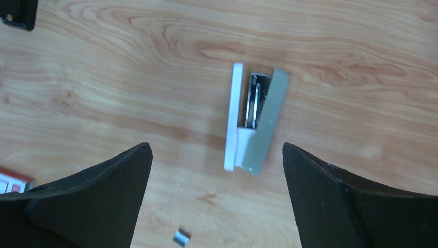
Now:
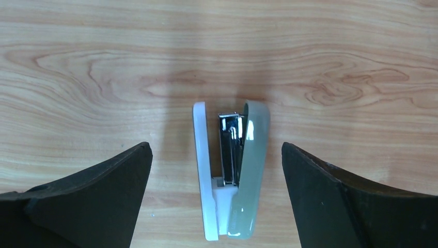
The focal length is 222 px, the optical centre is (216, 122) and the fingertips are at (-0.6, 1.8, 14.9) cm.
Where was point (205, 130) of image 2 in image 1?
[240, 85]
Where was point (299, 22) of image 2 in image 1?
[322, 19]
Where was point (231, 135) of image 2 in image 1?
[258, 88]
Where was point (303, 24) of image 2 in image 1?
[325, 20]
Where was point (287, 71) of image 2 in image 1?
[308, 54]
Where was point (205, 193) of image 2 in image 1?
[230, 129]
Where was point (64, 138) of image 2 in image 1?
[134, 77]
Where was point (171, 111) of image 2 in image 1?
[216, 70]
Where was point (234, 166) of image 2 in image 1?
[256, 113]
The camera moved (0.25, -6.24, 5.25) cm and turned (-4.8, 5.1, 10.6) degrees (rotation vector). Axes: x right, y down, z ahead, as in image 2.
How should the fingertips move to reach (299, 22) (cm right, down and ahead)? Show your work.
In image 1: (322, 19)
Lens distortion: small
Corrected for the turn = (322, 19) rotated by (4.8, -5.1, -10.6) degrees = (281, -17)
Parallax in y = -17 - 22 = -39 px
Pixels from centre = -17 - 122 = -139 px
Depth = (focal length · move down - pixels from centre · move ahead) / parallax = (222 · (-6.24) - (-139) · 5.25) / (-39) = (-1385.28 - (-729.75)) / (-39) = -655.53 / (-39) = 16.8 cm
Right of the camera = (x - centre x) · depth / focal length = (299 - 216) · 16.8 / 222 = 6.3 cm
Down from the camera = (y - centre y) · depth / focal length = (22 - 122) · 16.8 / 222 = -7.6 cm
Offset = (right, down, depth) - fingertips = (6.3, -7.6, 16.8) - (-0.6, 1.8, 14.9) = (6.9, -9.4, 1.9) cm
Is that point where the fingertips would close? no
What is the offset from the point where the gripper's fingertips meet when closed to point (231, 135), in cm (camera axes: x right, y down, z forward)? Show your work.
In image 1: (258, 88)
Lens distortion: small
Corrected for the turn = (258, 88) rotated by (4.8, -5.1, -10.6) degrees = (230, 64)
Parallax in y = 64 - 135 = -71 px
Pixels from centre = 64 - 122 = -58 px
Depth = (focal length · move down - pixels from centre · move ahead) / parallax = (222 · (-6.24) - (-58) · 5.25) / (-71) = (-1385.28 - (-304.5)) / (-71) = -1080.78 / (-71) = 15.2 cm
Right of the camera = (x - centre x) · depth / focal length = (231 - 216) · 15.2 / 222 = 1.0 cm
Down from the camera = (y - centre y) · depth / focal length = (135 - 122) · 15.2 / 222 = 0.9 cm
Offset = (right, down, depth) - fingertips = (1.0, 0.9, 15.2) - (-0.6, 1.8, 14.9) = (1.6, -0.9, 0.3) cm
Is that point where the fingertips would close? maybe
